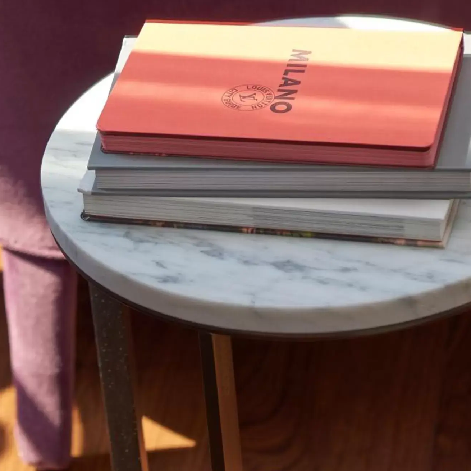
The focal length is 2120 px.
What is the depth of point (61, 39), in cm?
143.8
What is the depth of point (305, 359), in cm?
170.5
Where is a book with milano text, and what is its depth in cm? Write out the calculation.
Location: (282, 92)
Opposite edges: (107, 99), (451, 92)
Span in pixels = sqrt((451 - 107)**2 + (99 - 92)**2) = 344 px
Actual span ~ 18.4 cm
Depth = focal length * actual span / span in pixels = 2120 * 18.4 / 344 = 113.4 cm
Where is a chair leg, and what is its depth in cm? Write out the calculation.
Location: (41, 355)
Opposite edges: (37, 257), (48, 469)
Span in pixels = sqrt((48 - 37)**2 + (469 - 257)**2) = 212 px
Actual span ~ 15.8 cm
Depth = focal length * actual span / span in pixels = 2120 * 15.8 / 212 = 158.0 cm
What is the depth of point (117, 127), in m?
1.12
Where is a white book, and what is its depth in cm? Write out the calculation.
Location: (280, 213)
Opposite edges: (86, 204), (452, 220)
Span in pixels = sqrt((452 - 86)**2 + (220 - 204)**2) = 366 px
Actual span ~ 18.8 cm
Depth = focal length * actual span / span in pixels = 2120 * 18.8 / 366 = 108.9 cm
